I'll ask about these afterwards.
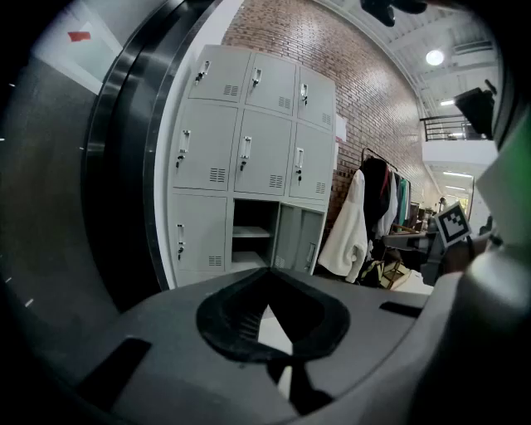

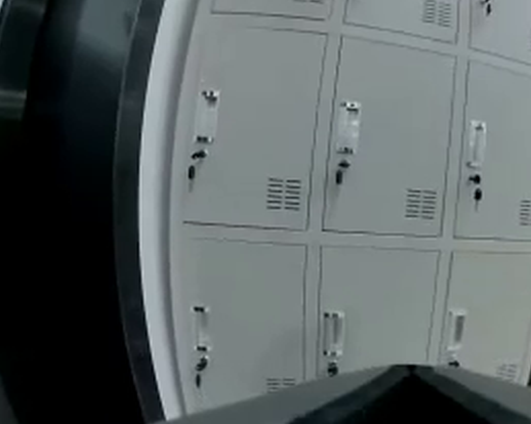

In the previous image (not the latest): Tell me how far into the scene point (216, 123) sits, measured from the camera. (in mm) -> 484 mm
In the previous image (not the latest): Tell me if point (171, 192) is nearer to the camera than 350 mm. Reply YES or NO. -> NO
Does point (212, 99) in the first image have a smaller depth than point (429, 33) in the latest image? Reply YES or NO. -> YES
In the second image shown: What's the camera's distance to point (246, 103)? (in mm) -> 637 mm
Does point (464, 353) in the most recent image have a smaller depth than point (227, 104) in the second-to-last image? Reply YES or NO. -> NO
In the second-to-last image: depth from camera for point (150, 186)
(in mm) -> 364 mm
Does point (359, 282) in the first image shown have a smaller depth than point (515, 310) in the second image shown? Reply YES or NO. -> NO
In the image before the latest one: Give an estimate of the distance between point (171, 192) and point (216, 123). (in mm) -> 378 mm
